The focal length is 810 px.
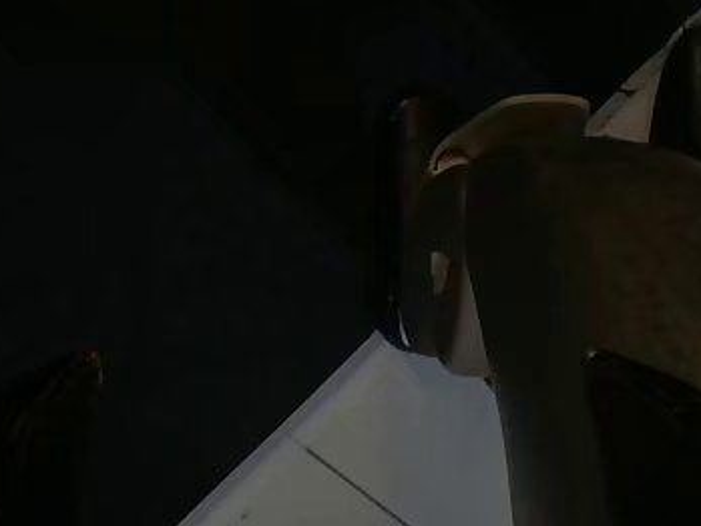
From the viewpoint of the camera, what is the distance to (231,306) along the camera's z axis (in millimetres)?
587

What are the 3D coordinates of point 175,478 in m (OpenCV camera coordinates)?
(-0.137, 0.170, 0.620)

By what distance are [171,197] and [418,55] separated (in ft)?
0.644

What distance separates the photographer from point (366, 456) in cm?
65.5

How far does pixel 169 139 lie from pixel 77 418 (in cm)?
47.1

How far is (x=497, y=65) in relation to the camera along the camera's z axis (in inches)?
22.73

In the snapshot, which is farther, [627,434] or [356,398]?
[356,398]

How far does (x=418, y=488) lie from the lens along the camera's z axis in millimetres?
668

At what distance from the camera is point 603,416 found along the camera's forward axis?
0.107m

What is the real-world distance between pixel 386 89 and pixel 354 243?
0.361 feet

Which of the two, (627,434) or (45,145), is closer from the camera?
(627,434)

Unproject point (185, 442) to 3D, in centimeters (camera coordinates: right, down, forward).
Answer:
(-12.7, 13.9, 61.2)

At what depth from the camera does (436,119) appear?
22.31 inches

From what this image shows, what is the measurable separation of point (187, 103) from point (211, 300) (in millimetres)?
140

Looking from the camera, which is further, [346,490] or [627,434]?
[346,490]

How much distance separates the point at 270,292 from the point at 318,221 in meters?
0.062

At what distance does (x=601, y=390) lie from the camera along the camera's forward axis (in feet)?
0.353

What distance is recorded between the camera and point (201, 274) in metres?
0.578

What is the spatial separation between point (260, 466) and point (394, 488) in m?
0.115

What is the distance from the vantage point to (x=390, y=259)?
1.934ft

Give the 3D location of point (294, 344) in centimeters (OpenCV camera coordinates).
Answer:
(-4.2, 6.1, 60.3)
